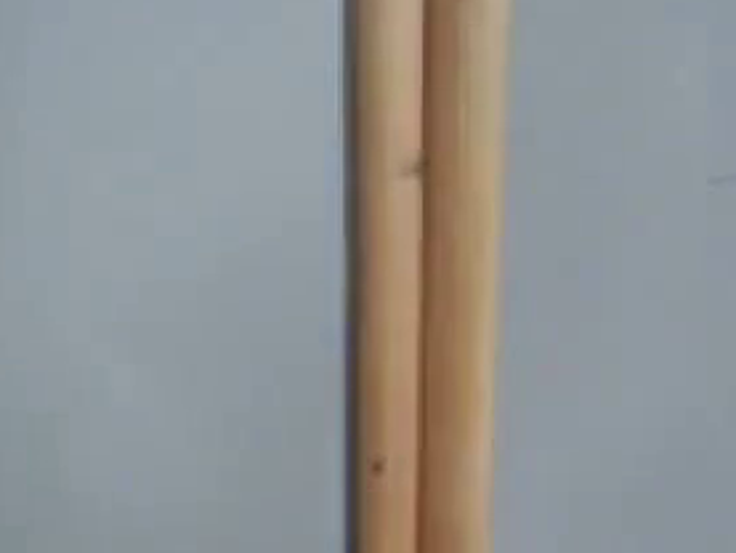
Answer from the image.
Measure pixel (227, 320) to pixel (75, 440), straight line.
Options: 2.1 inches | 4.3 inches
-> 4.3 inches
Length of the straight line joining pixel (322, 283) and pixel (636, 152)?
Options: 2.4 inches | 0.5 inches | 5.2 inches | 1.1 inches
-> 5.2 inches
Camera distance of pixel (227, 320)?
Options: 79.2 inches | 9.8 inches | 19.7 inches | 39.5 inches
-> 19.7 inches
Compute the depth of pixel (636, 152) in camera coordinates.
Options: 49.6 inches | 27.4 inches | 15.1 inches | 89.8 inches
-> 15.1 inches
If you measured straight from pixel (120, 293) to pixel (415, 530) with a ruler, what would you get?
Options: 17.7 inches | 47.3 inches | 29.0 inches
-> 17.7 inches
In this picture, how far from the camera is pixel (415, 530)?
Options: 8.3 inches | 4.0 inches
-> 4.0 inches
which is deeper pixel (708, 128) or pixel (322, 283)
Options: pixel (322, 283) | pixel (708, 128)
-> pixel (322, 283)
